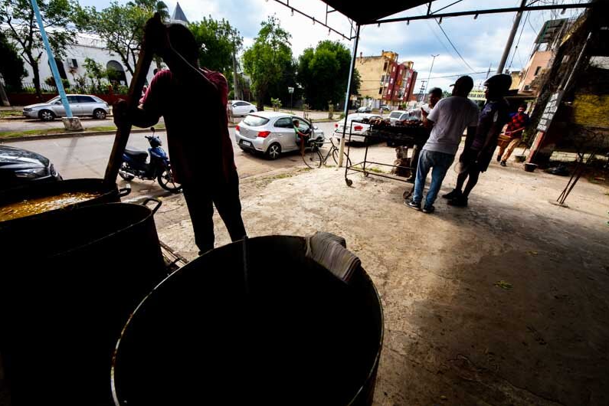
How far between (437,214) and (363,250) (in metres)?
1.89

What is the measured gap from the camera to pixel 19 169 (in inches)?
137

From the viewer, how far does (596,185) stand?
6545 mm

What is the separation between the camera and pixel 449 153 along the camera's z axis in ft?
11.6

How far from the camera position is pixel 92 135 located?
10430 mm

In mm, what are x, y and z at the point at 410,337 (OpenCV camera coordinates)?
(854, 1074, 1833)

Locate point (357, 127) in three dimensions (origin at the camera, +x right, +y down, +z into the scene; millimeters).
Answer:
(2739, -3898, 11815)

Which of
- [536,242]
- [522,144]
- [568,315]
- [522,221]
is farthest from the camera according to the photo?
[522,144]

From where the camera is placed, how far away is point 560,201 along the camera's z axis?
4792 mm

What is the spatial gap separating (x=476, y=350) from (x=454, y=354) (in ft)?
0.60

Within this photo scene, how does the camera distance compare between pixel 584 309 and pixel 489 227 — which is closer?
pixel 584 309

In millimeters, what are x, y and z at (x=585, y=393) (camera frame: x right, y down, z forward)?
(1821, 1230, 1478)

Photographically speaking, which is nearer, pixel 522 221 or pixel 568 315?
pixel 568 315

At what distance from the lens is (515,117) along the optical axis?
7.55 m

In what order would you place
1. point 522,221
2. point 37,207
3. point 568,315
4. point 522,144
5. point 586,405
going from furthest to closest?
point 522,144 > point 522,221 > point 568,315 > point 37,207 > point 586,405

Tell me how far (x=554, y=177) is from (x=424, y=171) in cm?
641

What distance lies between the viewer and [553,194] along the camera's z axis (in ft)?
17.7

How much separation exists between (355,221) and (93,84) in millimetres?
32311

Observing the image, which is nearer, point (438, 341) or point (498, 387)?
point (498, 387)

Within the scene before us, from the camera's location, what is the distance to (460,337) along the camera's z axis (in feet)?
6.02

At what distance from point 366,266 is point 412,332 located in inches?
32.6

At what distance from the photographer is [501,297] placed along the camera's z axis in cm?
224

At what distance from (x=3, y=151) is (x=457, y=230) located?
730cm
